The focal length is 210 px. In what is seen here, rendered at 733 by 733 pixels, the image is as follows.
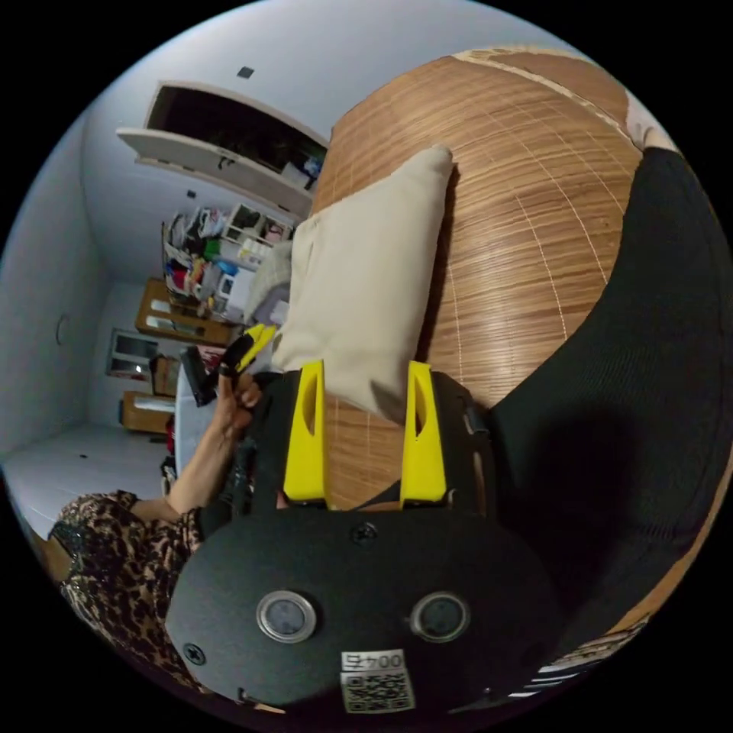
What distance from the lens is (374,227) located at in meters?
0.23

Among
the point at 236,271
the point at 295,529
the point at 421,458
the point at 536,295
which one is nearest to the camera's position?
the point at 295,529

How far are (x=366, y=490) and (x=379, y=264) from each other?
0.30 m

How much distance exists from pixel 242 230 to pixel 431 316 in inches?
99.96

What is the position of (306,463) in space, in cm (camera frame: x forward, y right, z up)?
(6.8, -2.1, -3.1)

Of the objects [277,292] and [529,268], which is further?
[277,292]

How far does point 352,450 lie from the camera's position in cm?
30.4

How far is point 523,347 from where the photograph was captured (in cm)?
16.8

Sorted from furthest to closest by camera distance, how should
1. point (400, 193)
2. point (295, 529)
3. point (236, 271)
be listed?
1. point (236, 271)
2. point (400, 193)
3. point (295, 529)

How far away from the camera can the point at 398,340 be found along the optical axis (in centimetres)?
21.2

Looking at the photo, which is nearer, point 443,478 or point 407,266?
point 443,478

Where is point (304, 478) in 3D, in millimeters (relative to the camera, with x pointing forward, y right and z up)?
(63, -21, -35)

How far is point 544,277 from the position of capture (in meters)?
0.15

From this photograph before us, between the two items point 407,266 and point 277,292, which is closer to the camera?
point 407,266

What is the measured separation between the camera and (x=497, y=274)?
188mm

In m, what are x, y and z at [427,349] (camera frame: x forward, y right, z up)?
(0.237, 0.067, 0.027)

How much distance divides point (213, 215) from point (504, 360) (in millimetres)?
2845

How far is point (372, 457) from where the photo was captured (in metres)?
0.28

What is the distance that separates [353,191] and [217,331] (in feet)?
14.22

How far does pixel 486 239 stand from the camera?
0.637 feet

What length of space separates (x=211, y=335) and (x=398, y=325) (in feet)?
15.22

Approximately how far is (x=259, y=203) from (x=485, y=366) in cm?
272.4

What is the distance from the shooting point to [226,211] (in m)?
1.65
